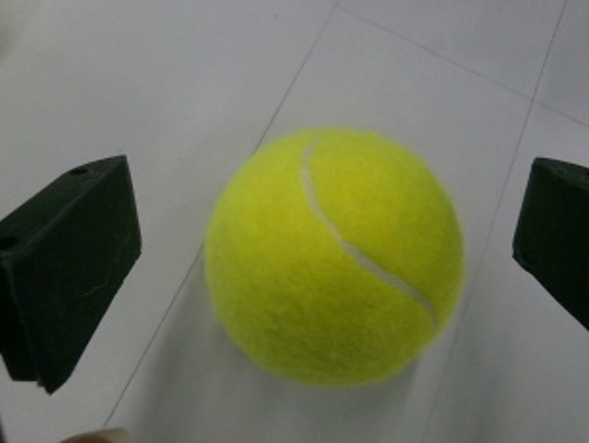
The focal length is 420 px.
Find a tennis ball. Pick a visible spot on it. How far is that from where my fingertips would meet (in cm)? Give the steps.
Where the fingertips would meet: pixel (318, 193), depth ≈ 10.8 cm
Tennis ball: pixel (335, 260), depth ≈ 8.2 cm
Forward = object depth − fingertip depth = 8.2 − 10.8 = -2.6 cm
Right of the fingertips ≈ 0.2 cm
Down from the fingertips ≈ 1.4 cm
Straight-line distance = √(forward² + right² + down²) = √((-2.6)² + 0.2² + 1.4²) = 3.0 cm
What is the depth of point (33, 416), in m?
0.121
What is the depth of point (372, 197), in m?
0.086
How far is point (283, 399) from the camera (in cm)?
13.1
